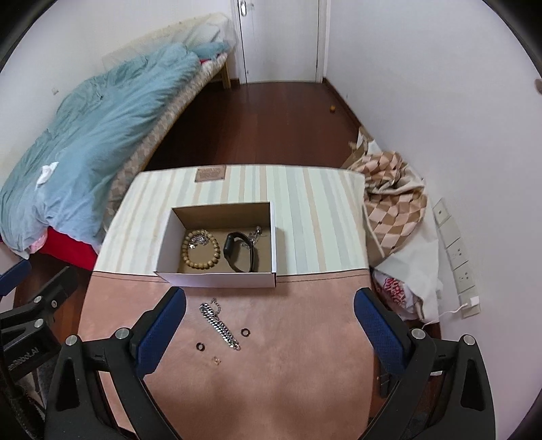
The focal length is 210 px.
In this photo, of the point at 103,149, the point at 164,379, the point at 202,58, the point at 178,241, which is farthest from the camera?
the point at 202,58

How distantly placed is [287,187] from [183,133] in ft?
4.411

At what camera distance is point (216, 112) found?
1.537 metres

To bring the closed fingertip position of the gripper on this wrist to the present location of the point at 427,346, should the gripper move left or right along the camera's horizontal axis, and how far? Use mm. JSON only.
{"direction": "right", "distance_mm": 59}

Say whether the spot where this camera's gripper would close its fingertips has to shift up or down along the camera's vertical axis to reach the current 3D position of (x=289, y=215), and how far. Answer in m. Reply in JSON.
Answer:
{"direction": "up", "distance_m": 0.064}

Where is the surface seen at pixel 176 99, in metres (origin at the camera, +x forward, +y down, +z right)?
(0.792, -0.632, -0.450)

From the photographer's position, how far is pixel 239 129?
136.1cm

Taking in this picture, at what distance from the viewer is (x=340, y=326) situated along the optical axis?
286mm

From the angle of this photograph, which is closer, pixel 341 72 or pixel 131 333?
pixel 131 333

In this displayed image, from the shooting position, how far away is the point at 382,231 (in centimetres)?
66.4

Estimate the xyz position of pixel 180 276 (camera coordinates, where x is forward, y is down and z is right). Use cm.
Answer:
(27.9, 6.8, -13.0)

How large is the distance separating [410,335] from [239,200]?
0.394m

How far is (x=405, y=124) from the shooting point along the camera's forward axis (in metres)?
0.739

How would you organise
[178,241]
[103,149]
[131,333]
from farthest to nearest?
[103,149]
[178,241]
[131,333]

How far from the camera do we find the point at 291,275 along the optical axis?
1.101 feet

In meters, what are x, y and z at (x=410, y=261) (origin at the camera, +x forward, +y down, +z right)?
(0.601, 0.111, 0.490)

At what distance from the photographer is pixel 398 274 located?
1.940ft

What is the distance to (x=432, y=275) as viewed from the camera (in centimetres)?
53.9

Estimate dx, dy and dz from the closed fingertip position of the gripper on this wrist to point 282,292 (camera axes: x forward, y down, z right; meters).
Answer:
(0.192, 0.063, 0.018)

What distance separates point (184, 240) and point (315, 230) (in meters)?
0.245

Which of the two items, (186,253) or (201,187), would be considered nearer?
(186,253)

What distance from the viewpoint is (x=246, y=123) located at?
140.2 centimetres

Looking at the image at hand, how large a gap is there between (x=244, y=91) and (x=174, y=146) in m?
1.043

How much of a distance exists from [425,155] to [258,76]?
2.021 metres

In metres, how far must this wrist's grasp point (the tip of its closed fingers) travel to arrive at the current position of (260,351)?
0.204

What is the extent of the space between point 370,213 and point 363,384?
0.601 m

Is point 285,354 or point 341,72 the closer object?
point 285,354
